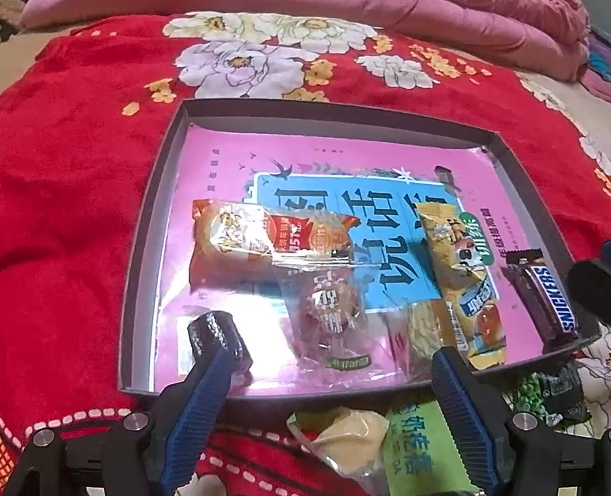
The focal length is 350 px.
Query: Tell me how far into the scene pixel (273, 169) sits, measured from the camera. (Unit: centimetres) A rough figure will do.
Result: 26 centimetres
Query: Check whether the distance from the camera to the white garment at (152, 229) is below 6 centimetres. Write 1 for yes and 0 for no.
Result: No white garment in view, so I can't say.
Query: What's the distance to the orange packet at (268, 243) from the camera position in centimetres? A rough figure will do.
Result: 19 centimetres
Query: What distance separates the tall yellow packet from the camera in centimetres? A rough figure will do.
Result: 20 centimetres
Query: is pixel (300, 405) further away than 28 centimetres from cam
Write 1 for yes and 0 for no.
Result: 0
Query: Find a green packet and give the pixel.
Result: (421, 455)
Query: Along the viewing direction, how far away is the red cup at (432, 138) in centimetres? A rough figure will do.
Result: The camera can't see the red cup from here.
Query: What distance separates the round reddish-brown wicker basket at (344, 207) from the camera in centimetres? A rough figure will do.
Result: I can't find the round reddish-brown wicker basket in this picture.
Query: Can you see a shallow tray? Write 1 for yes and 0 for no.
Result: 1
